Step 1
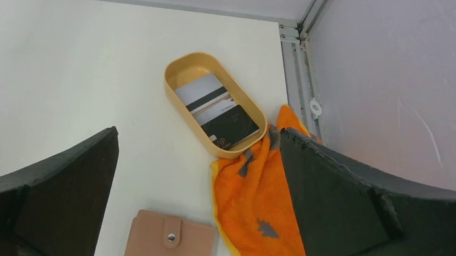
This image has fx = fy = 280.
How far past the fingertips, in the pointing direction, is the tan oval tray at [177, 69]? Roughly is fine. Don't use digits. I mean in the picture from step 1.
twenty-eight centimetres
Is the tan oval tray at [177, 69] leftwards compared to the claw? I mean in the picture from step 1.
yes
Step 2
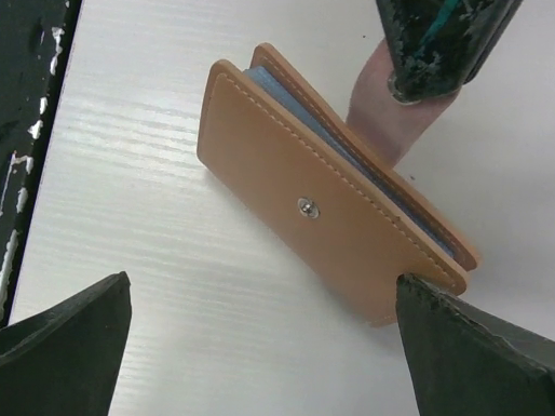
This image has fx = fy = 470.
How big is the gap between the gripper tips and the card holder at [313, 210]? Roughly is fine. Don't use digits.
three centimetres
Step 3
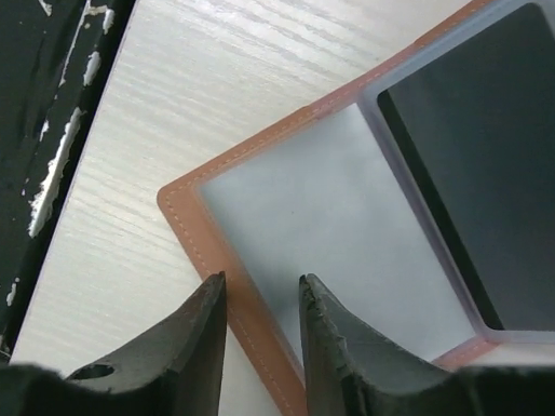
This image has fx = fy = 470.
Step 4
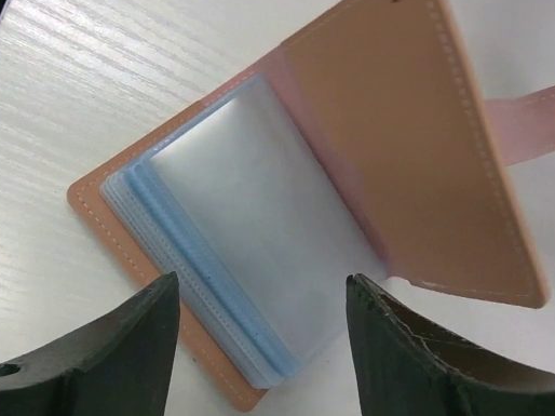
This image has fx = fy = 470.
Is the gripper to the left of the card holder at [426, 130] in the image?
yes
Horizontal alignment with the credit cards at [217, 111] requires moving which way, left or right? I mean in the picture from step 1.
right
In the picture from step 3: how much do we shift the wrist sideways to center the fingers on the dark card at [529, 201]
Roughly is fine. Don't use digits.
seven centimetres to the right
